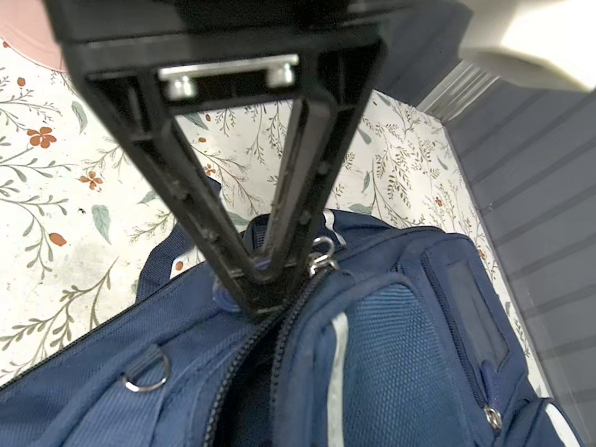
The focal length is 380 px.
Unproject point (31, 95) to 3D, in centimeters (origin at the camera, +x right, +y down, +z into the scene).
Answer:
(-21.1, -9.3, 30.5)

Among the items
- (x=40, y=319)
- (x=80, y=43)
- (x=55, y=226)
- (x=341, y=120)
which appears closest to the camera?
(x=80, y=43)

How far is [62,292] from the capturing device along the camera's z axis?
249 millimetres

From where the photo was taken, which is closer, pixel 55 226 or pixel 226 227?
pixel 226 227

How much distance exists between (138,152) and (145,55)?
0.064ft

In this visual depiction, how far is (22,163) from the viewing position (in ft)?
0.902

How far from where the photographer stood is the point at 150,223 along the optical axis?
12.08 inches

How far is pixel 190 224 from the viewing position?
0.099 meters

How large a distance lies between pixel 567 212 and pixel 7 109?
0.659m

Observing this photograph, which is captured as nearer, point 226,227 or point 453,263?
point 226,227

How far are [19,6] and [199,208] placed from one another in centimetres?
30.2

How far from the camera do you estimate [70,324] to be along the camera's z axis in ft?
0.793

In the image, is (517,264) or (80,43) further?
(517,264)

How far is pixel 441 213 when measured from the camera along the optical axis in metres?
0.562

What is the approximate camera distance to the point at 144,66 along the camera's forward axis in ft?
0.238

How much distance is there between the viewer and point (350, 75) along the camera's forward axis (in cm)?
8.7

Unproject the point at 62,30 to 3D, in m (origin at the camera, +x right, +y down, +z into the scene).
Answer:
(-0.041, -0.031, 0.068)

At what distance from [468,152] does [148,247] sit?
61.0cm

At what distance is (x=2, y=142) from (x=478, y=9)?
0.309 m

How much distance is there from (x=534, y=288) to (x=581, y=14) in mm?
570

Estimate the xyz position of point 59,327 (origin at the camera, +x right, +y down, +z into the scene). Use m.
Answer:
(-0.152, 0.062, 0.238)

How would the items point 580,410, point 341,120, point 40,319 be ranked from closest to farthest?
point 341,120 → point 40,319 → point 580,410

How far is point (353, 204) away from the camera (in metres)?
0.459
